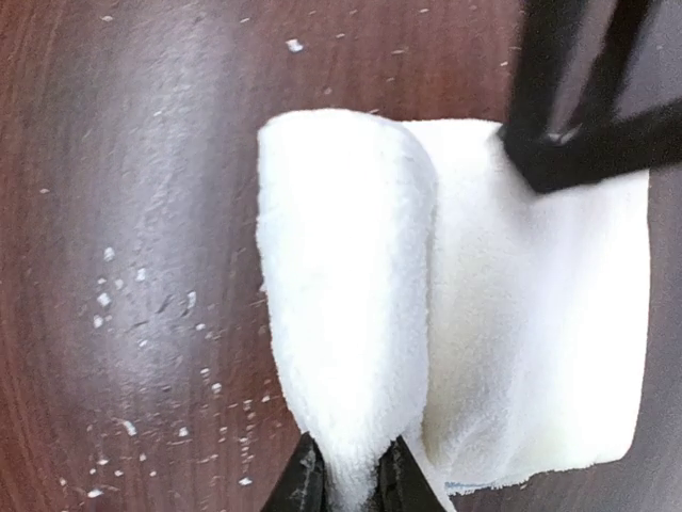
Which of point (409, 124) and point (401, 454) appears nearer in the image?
point (401, 454)

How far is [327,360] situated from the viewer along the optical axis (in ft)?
0.263

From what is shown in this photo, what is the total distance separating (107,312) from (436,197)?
0.111 meters

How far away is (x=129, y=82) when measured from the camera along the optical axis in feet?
0.309

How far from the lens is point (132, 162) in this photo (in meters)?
0.097

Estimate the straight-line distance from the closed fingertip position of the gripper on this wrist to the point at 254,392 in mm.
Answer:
36

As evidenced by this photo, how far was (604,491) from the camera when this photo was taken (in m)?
0.138

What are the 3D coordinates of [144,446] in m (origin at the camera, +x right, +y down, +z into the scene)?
(-0.073, 0.069, 0.104)

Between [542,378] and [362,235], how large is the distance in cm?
9.4

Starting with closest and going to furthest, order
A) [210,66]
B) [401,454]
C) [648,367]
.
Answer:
[401,454]
[210,66]
[648,367]

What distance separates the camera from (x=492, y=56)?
11.0cm

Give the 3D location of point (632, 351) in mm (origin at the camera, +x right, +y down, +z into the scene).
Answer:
(132, 45, 127)

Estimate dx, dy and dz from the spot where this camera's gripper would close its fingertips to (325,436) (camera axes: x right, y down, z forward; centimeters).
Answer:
(-0.6, -1.2, -1.5)

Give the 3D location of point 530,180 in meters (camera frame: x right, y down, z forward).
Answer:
(0.039, -0.016, 0.069)

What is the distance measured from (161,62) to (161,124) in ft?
0.072

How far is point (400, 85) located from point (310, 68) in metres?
0.029

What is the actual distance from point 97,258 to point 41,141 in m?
0.049

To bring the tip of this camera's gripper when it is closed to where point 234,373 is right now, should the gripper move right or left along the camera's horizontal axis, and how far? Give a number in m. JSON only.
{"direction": "left", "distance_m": 0.037}

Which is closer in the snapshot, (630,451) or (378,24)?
(378,24)

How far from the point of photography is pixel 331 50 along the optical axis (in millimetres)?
102

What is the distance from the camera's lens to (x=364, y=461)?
2.93 inches

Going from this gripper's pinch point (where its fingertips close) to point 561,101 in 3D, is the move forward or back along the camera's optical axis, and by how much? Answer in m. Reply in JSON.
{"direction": "back", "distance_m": 0.033}

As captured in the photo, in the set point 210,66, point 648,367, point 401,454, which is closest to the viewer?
point 401,454

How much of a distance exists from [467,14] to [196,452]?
0.606 feet

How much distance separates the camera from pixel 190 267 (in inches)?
4.02

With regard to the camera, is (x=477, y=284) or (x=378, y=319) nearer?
(x=378, y=319)

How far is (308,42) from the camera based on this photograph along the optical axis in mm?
101
